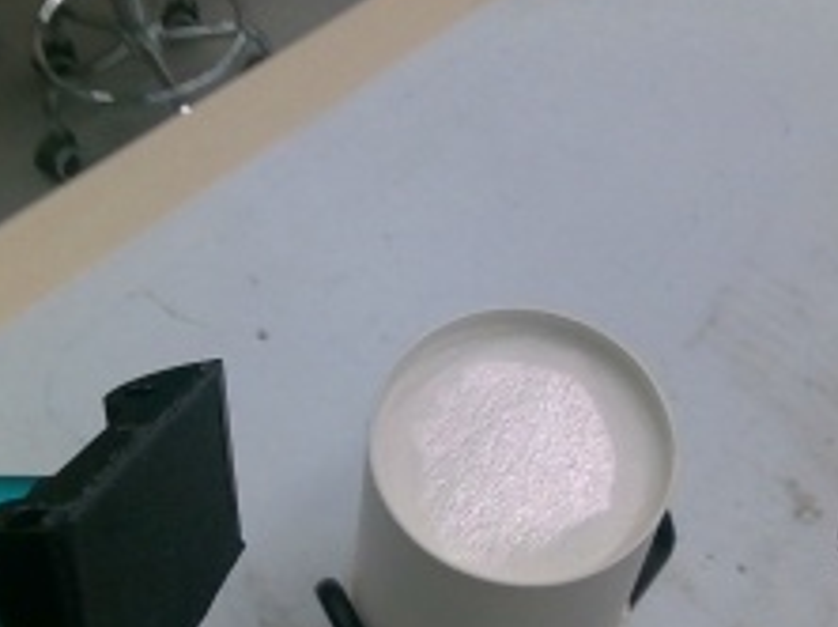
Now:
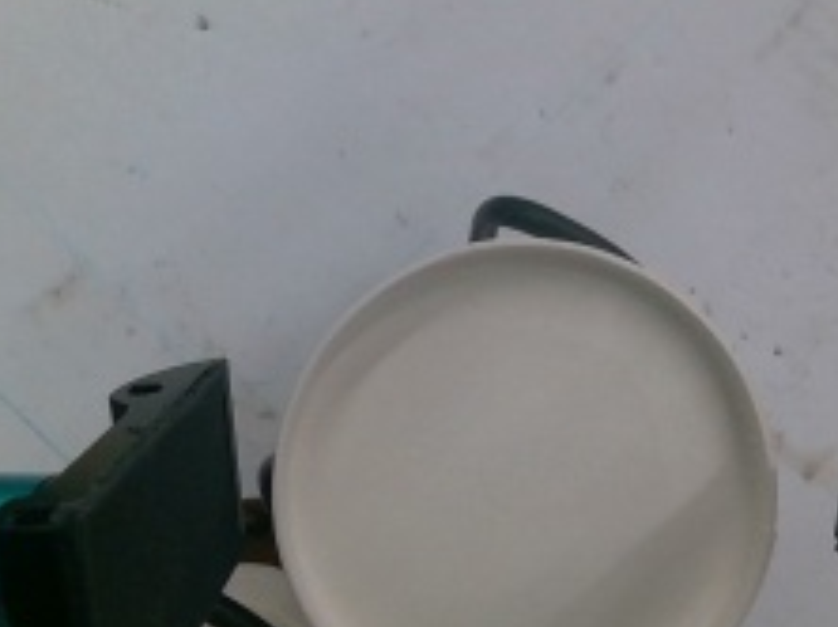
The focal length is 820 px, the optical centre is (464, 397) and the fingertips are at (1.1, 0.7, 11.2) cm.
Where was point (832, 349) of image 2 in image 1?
[788, 565]
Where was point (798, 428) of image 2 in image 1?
out of view
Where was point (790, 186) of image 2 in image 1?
[728, 438]
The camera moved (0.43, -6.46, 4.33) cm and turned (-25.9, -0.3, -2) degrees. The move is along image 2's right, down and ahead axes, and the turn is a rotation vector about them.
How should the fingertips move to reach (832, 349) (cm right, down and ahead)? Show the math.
In image 1: (788, 565)
Lens distortion: small
With the camera's turn undone = (788, 565) rotated by (25.9, 0.3, 2) degrees = (796, 199)
Disparity in y = 199 - 349 = -150 px
Pixels from centre = 199 - 397 = -198 px
Depth = (focal length × move down - pixels from centre × move ahead) / disparity = (820 × (-6.46) - (-198) × 4.33) / (-150) = (-5297.2 - (-857.34)) / (-150) = -4439.86 / (-150) = 29.6 cm
Right of the camera = (x - centre x) × depth / focal length = (832 - 464) × 29.6 / 820 = 13.3 cm
Down from the camera = (y - centre y) × depth / focal length = (349 - 397) × 29.6 / 820 = -1.7 cm
From the fingertips = (right, down, depth) - fingertips = (13.3, -1.7, 29.6) - (1.1, 0.7, 11.2) = (12.2, -2.4, 18.4) cm
If I closed now, would that point be between the fingertips? no
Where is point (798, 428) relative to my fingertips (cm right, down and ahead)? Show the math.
In image 1: out of view, so can't triangulate
Depth ≈ 29.6 cm
Right of the camera = (x - centre x) × depth / focal length = (798 - 464) × 29.6 / 820 = 12.1 cm
Down from the camera = (y - centre y) × depth / focal length = (428 - 397) × 29.6 / 820 = 1.1 cm
From the fingertips = (right, down, depth) - fingertips = (12.1, 1.1, 29.6) - (1.1, 0.7, 11.2) = (11.0, 0.4, 18.4) cm
If I closed now, would that point be between the fingertips? no
